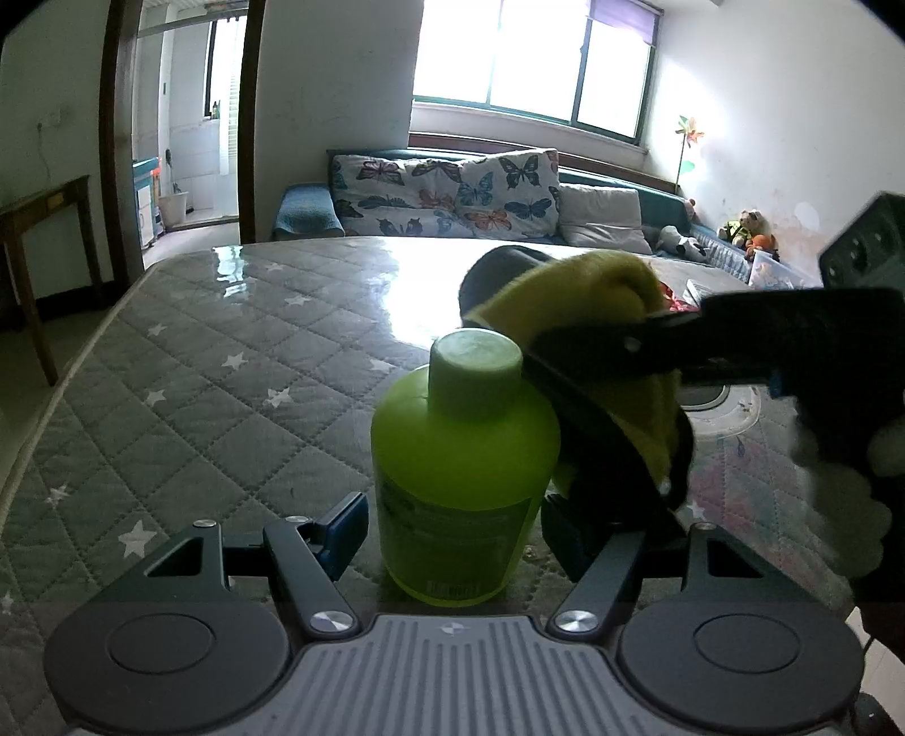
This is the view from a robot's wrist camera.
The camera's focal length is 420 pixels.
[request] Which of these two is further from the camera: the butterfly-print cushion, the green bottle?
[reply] the butterfly-print cushion
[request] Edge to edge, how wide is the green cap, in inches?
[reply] about 1.0 inches
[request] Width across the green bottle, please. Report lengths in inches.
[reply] about 2.2 inches
